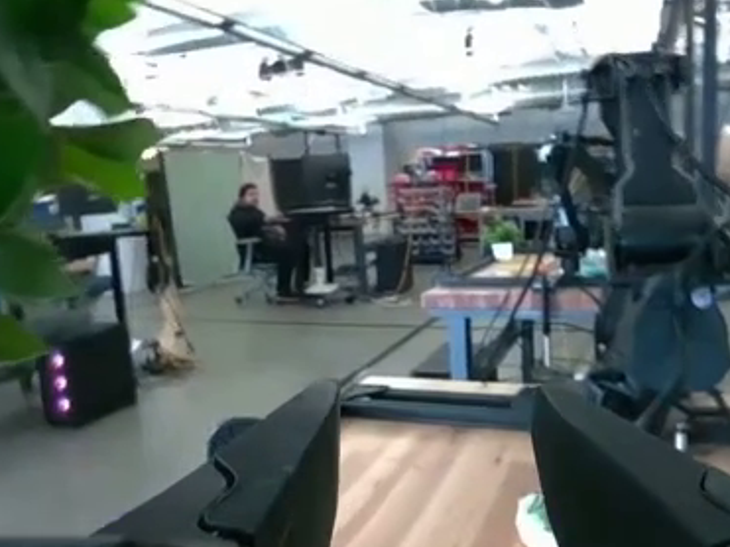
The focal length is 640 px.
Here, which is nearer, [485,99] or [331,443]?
[331,443]

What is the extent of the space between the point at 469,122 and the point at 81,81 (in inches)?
200.11

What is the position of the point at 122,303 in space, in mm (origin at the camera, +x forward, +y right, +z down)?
(4493, -1675, 216)

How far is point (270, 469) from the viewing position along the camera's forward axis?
71mm

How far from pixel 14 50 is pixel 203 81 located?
534.2 centimetres

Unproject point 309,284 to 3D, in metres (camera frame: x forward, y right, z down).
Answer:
(5.264, -0.443, 0.093)

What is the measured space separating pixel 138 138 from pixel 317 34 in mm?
5174

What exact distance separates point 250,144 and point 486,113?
190.7 cm

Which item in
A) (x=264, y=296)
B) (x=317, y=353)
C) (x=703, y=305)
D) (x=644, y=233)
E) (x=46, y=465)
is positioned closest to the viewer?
(x=703, y=305)

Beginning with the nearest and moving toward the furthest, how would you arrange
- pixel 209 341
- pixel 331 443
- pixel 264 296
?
pixel 331 443
pixel 209 341
pixel 264 296

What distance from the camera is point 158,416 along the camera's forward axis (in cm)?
356.0

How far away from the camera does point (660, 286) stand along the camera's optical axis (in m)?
0.427

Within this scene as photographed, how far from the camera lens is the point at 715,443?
0.676 m

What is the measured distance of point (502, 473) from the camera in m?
0.656

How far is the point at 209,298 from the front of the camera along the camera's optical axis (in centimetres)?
558.9

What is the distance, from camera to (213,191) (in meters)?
5.228

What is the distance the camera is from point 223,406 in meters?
3.598

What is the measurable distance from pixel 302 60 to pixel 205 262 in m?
1.781

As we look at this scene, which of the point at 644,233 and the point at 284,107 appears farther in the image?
the point at 284,107

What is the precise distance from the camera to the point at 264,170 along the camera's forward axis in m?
5.241

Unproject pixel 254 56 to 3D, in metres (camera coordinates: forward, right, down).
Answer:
(5.149, -0.860, -1.711)

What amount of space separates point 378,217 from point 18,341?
497.4 cm
